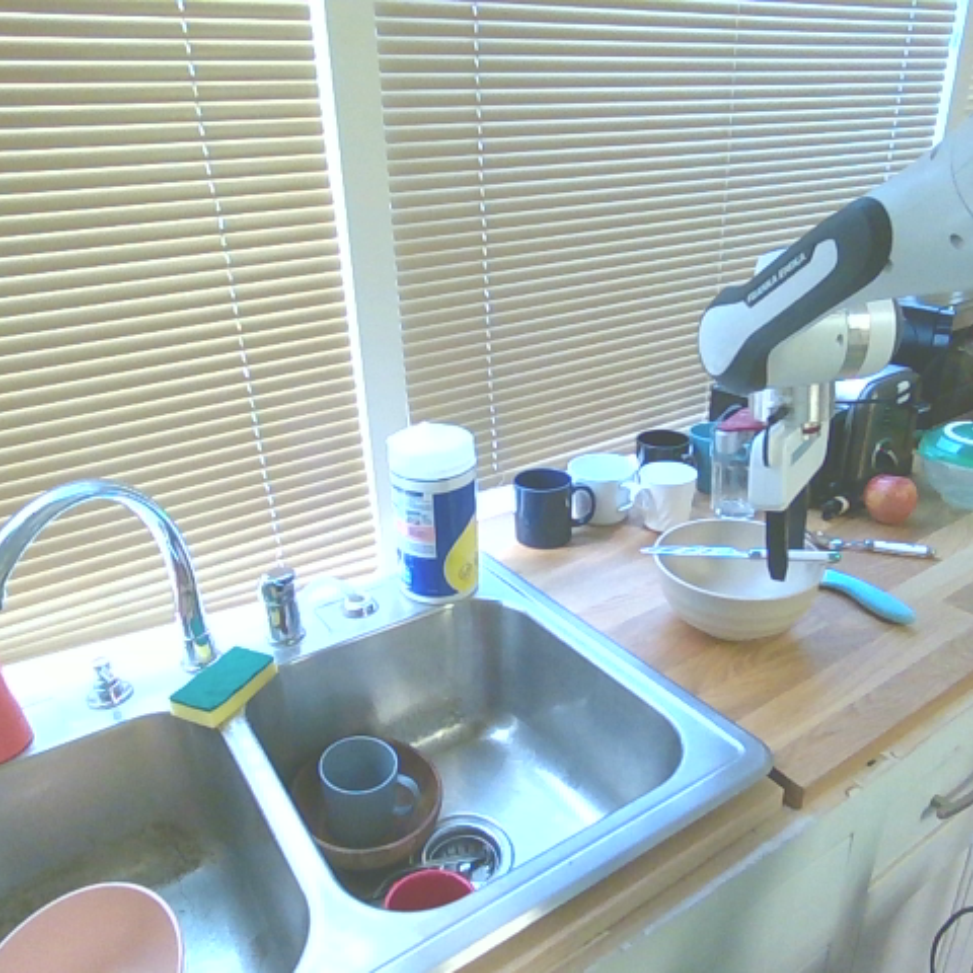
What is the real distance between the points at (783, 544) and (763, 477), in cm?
9.7
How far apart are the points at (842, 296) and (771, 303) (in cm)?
7.0
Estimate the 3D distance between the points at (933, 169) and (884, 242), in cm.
5.0
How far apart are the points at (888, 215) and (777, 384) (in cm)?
20.9
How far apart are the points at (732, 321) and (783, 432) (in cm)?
15.9
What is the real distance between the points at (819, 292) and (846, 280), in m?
0.025
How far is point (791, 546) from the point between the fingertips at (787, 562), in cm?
4.0
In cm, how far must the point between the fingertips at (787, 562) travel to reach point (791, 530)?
4.7
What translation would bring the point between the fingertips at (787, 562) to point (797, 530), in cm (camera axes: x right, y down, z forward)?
2.1, -3.6, 2.2
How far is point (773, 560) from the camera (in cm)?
86.3
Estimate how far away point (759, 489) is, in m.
0.801
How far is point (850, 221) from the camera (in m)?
0.558
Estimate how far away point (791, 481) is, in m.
0.816
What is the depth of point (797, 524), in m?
0.928
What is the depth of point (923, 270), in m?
0.538
